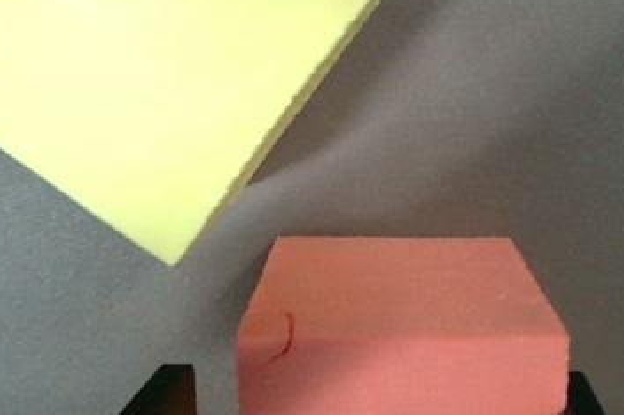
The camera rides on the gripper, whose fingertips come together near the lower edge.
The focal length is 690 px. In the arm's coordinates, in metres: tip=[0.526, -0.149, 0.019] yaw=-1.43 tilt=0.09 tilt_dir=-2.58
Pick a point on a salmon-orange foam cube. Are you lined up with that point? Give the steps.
Salmon-orange foam cube: pixel (401, 414)
Where the gripper would land: (371, 412)
Offset right in the image ≈ 0.008 m
Offset up in the image ≈ 0.019 m
Image right, in the arm's axes = (cos(yaw), sin(yaw)) = (cos(-1.43), sin(-1.43)) = (0.140, -0.990)
Image up, in the arm's axes = (-sin(yaw), cos(yaw)) = (0.990, 0.140)
Move = offset right × image right + offset up × image up = 0.008 × (0.140, -0.990) + 0.019 × (0.990, 0.140) = (0.020, -0.005) m
Goal = tip + move = (0.526, -0.149) + (0.020, -0.005) = (0.546, -0.154) m
Distance to move = √(0.020² + (-0.005)²) = 0.021 m
Lined up (within 0.02 m)? 0.021 ≥ 0.02, so no
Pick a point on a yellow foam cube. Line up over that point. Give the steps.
Yellow foam cube: pixel (110, 93)
Where the gripper would land: (371, 412)
Offset right in the image ≈ -0.040 m
Offset up in the image ≈ 0.081 m
Image right, in the arm's axes = (cos(yaw), sin(yaw)) = (cos(-1.43), sin(-1.43)) = (0.140, -0.990)
Image up, in the arm's axes = (-sin(yaw), cos(yaw)) = (0.990, 0.140)
Move = offset right × image right + offset up × image up = -0.040 × (0.140, -0.990) + 0.081 × (0.990, 0.140) = (0.075, 0.051) m
Goal = tip + move = (0.526, -0.149) + (0.075, 0.051) = (0.601, -0.098) m
Distance to move = √(0.075² + 0.051²) = 0.091 m
Lined up before moving (within 0.02 m)? 0.091 ≥ 0.02, so no
